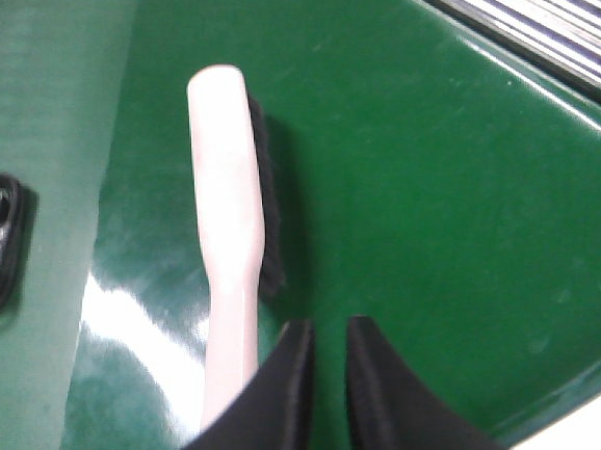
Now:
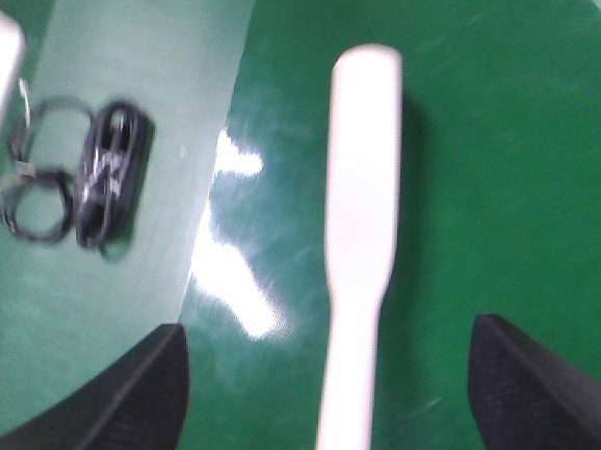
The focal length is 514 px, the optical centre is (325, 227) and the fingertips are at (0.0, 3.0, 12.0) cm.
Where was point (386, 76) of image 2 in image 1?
[231, 82]
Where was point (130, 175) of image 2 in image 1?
[12, 242]
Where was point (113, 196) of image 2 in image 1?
out of view
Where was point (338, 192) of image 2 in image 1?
[201, 187]
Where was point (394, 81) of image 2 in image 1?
[240, 85]
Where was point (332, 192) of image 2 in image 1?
[196, 189]
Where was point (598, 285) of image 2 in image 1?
[477, 230]
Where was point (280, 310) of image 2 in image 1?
[178, 336]
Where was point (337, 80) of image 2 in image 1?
[191, 97]
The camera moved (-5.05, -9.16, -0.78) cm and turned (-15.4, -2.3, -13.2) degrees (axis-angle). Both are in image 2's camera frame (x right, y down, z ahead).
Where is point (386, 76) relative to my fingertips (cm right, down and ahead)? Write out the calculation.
In image 1: (231, 82)
Lens distortion: small
With the camera's turn undone = (231, 82) rotated by (15.4, 2.3, 13.2) degrees = (298, -100)
Shift in y = -100 - 76 = -176 px
Pixels from centre = -100 - 227 = -327 px
Depth = (focal length × move down - pixels from centre × move ahead) / shift = (514 × (-9.16) - (-327) × (-0.78)) / (-176) = (-4708.24 - 255.06) / (-176) = -4963.3 / (-176) = 28.2 cm
Right of the camera = (x - centre x) × depth / focal length = (386 - 325) × 28.2 / 514 = 3.3 cm
Down from the camera = (y - centre y) × depth / focal length = (76 - 227) × 28.2 / 514 = -8.3 cm
From the fingertips = (right, down, depth) - fingertips = (3.3, -8.3, 28.2) - (0.0, 3.0, 12.0) = (3.3, -11.3, 16.2) cm
If I closed now, would that point be between the fingertips? no
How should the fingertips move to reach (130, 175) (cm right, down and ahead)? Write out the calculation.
In image 1: (12, 242)
Lens distortion: small
With the camera's turn undone = (12, 242) rotated by (15.4, 2.3, 13.2) degrees = (47, 31)
Shift in y = 31 - 175 = -144 px
Pixels from centre = 31 - 227 = -196 px
Depth = (focal length × move down - pixels from centre × move ahead) / shift = (514 × (-9.16) - (-196) × (-0.78)) / (-144) = (-4708.24 - 152.88) / (-144) = -4861.12 / (-144) = 33.8 cm
Right of the camera = (x - centre x) × depth / focal length = (130 - 325) × 33.8 / 514 = -12.8 cm
Down from the camera = (y - centre y) × depth / focal length = (175 - 227) × 33.8 / 514 = -3.4 cm
From the fingertips = (right, down, depth) - fingertips = (-12.8, -3.4, 33.8) - (0.0, 3.0, 12.0) = (-12.8, -6.4, 21.8) cm
If I closed now, would that point be between the fingertips? no
